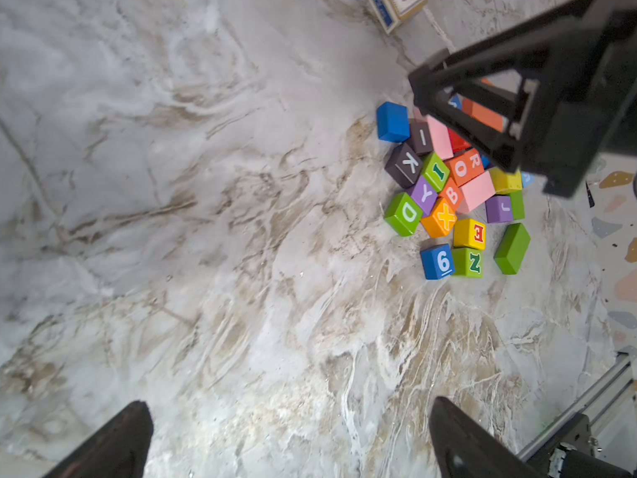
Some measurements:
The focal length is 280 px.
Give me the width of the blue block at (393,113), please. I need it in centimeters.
My estimate is 3.1 cm.
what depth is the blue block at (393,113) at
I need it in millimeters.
Around 273 mm.
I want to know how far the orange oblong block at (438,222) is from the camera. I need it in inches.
It's about 11.3 in away.
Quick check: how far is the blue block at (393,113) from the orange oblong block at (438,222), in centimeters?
About 11.1 cm, straight-line.
